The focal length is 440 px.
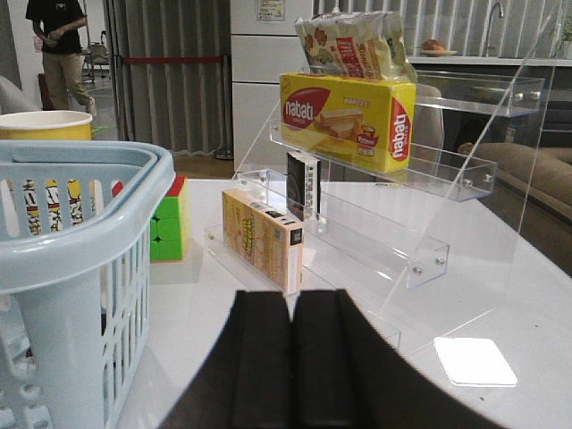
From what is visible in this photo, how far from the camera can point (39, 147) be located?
387mm

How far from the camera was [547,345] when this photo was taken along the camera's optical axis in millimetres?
434

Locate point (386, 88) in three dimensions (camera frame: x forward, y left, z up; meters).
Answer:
(0.435, -0.102, 0.114)

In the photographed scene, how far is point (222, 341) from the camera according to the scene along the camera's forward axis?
0.092 meters

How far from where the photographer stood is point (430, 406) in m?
0.071

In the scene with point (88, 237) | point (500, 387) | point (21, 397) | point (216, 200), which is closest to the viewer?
point (88, 237)

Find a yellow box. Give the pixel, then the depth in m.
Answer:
(349, 121), 0.486 m

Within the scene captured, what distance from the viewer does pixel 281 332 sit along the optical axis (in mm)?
96

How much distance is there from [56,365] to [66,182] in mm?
197

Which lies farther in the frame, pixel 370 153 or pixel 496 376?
pixel 370 153

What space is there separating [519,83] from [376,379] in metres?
0.384

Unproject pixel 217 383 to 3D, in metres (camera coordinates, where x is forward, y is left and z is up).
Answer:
(0.079, 0.012, -0.032)

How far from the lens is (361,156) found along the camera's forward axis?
485mm

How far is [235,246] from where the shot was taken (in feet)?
1.889

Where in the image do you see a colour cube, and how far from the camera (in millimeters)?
[171, 223], 556 millimeters

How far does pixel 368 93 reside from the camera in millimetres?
455

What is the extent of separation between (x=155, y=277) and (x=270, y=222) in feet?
0.540

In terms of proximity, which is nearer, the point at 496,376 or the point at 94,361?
the point at 94,361

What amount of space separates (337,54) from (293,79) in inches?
2.42
